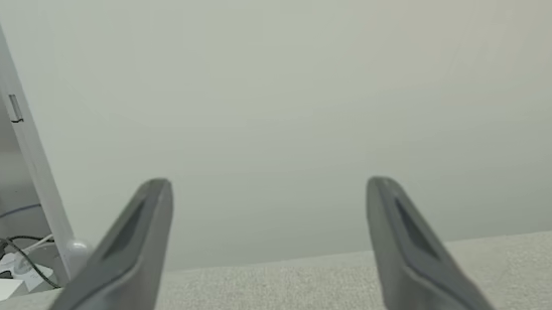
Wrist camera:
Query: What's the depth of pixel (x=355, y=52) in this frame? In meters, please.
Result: 0.527
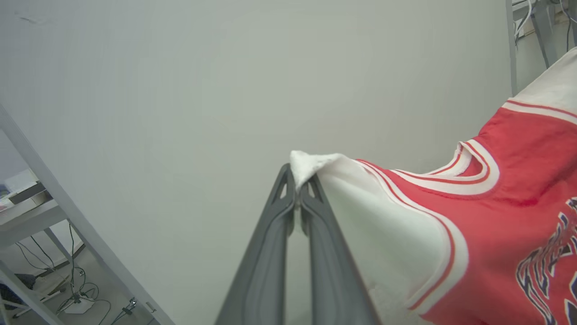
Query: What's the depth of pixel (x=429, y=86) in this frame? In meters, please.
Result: 0.533
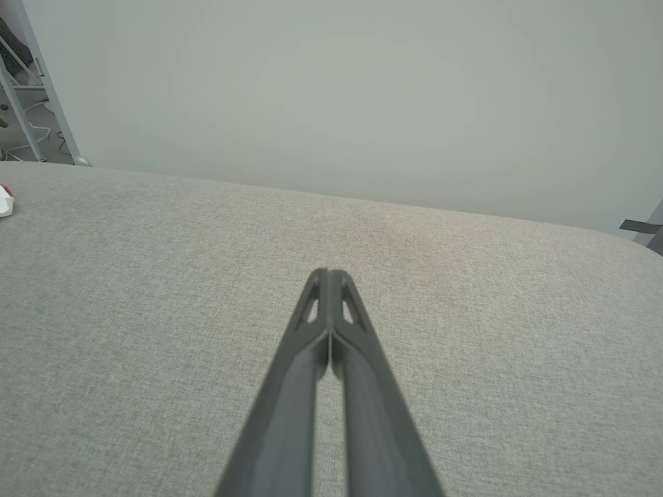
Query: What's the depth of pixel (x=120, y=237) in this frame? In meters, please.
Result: 0.337
